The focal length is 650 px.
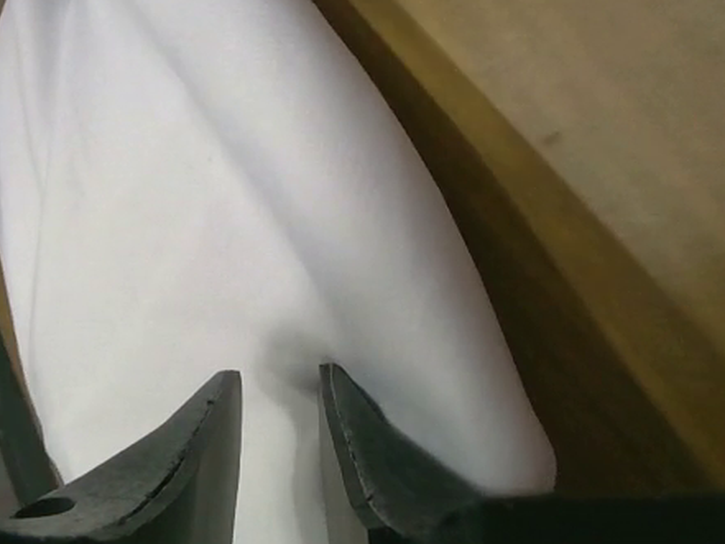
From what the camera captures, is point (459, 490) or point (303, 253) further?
point (303, 253)

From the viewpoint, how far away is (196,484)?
0.290 feet

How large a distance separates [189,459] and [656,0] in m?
0.09

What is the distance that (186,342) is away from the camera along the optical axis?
0.18 metres

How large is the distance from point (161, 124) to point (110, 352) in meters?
0.08

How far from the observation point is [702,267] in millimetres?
94

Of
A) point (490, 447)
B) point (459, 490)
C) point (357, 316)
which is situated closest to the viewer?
point (459, 490)

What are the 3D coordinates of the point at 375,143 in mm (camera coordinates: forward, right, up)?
(122, 2, 24)

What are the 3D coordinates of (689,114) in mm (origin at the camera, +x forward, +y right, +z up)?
(90, 43, 21)

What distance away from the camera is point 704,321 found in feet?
0.31

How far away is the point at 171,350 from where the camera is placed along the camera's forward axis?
0.601ft

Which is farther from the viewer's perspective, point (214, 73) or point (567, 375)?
point (214, 73)

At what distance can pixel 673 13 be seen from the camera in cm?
9.0

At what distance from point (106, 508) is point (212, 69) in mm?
103

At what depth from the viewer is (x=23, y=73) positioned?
0.23m

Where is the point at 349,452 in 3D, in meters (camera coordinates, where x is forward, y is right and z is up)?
(0.094, -0.002, -0.026)

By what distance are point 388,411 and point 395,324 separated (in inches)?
0.74

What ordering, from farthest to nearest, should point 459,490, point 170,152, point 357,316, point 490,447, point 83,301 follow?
point 83,301 > point 170,152 > point 357,316 > point 490,447 > point 459,490

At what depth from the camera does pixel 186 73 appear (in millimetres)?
154

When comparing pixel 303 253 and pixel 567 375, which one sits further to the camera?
pixel 303 253

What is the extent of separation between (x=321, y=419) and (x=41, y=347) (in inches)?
5.75

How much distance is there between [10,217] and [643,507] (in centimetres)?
27.4

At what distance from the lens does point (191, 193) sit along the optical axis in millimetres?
167
